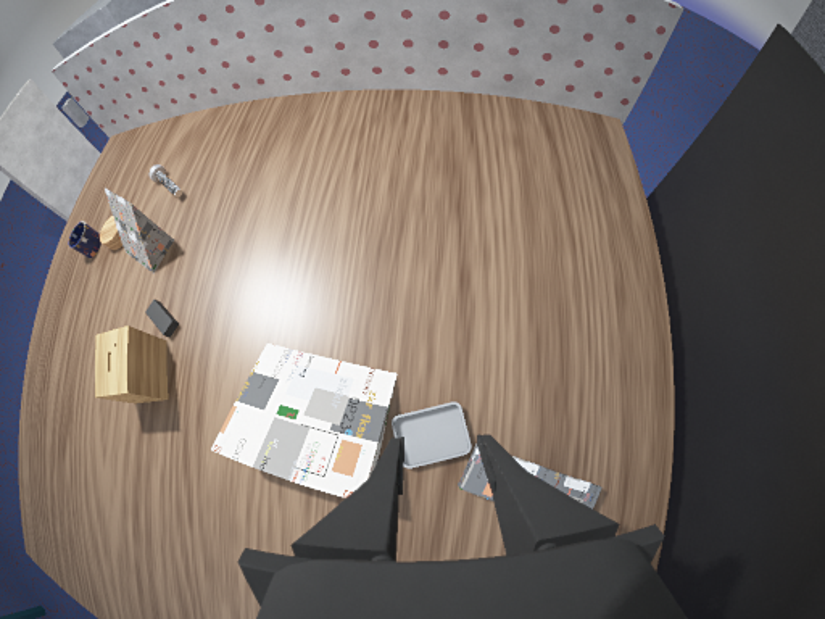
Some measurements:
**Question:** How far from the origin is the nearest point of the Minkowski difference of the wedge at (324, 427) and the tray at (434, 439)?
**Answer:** 0.7 cm

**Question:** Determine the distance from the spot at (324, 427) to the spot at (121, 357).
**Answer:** 26.2 cm

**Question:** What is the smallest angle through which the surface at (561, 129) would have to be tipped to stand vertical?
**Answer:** 90°

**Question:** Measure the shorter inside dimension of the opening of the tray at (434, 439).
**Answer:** 5.2 cm

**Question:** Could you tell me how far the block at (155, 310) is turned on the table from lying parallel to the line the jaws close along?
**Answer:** 35°

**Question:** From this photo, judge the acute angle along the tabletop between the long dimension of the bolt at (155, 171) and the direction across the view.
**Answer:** 38°

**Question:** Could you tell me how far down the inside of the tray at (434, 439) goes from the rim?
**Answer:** 1.0 cm

